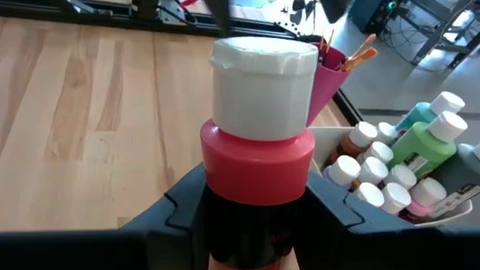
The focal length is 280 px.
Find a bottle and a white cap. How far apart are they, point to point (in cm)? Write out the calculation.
Bottle: at (424, 147), depth ≈ 30.6 cm
White cap: at (447, 127), depth ≈ 29.2 cm
Offset in the image plane ≈ 2.7 cm
Depth offset = 30.6 - 29.2 = 1.4 cm
Distance = √(offset in the image plane² + depth offset²) = √(2.7² + 1.4²) = 3.0 cm
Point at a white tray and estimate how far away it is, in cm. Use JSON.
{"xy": [328, 135], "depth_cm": 38.4}
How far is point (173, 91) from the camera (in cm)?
47.6
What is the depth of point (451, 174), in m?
0.31
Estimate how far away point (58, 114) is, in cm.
38.7
